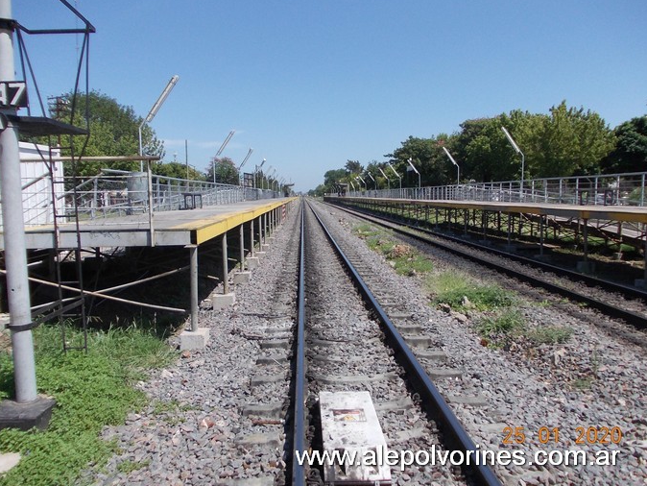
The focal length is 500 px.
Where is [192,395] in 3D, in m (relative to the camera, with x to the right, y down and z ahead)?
(-1.36, 1.58, 5.21)

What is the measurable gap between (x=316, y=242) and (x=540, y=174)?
100ft

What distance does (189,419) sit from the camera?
4661 mm

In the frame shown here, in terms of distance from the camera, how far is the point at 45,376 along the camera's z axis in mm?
4747

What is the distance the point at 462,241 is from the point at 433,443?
17316 mm

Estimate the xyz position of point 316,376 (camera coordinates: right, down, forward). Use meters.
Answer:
(-0.08, 1.46, 5.49)

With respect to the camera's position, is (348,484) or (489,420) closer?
(348,484)

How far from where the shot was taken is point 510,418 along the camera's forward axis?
4574mm

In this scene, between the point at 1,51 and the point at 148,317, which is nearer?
the point at 1,51

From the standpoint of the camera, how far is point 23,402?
169 inches

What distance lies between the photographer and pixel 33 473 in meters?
3.51

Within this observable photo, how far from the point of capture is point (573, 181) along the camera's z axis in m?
21.7

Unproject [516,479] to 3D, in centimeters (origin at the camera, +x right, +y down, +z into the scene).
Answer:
(138, 169, 359)

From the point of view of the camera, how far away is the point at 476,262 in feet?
48.3

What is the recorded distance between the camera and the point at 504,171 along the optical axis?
192 ft

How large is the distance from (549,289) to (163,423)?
27.9 feet

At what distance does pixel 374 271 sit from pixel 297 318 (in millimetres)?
5614

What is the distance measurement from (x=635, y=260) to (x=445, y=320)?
30.7 ft

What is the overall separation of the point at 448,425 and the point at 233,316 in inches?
201

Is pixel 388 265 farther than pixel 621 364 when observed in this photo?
Yes

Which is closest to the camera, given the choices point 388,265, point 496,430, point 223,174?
point 496,430

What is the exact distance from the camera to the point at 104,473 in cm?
376

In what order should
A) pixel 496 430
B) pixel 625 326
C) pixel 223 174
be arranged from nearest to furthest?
pixel 496 430 → pixel 625 326 → pixel 223 174
